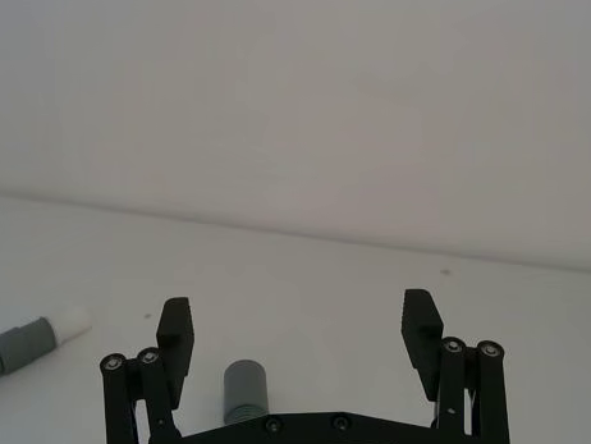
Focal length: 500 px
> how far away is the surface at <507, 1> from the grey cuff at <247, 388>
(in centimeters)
About 35.3 cm apart.
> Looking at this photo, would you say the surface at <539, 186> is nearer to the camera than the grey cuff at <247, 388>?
No
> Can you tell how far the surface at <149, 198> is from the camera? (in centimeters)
54.3 cm, roughly.
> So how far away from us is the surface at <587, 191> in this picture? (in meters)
Approximately 0.476 m.
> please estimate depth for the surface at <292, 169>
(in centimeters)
About 50.3 cm from the camera.
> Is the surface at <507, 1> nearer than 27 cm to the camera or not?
No
